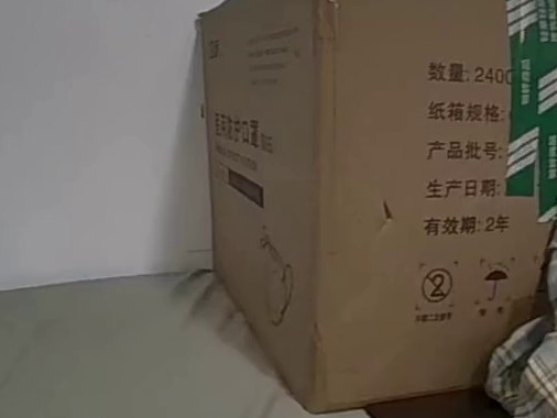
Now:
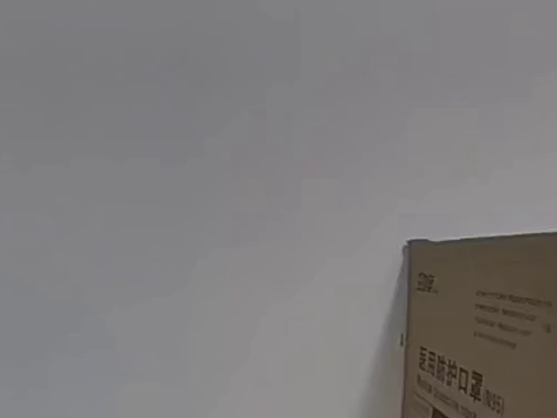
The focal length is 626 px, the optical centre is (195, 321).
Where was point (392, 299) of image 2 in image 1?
[188, 74]
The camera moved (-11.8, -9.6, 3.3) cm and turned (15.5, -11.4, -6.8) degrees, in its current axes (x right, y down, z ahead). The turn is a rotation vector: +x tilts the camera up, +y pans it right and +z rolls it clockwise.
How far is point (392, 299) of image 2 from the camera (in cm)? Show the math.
Same point in image 1: (188, 74)
Lens distortion: too large to triangulate
Estimated depth ≈ 113.4 cm
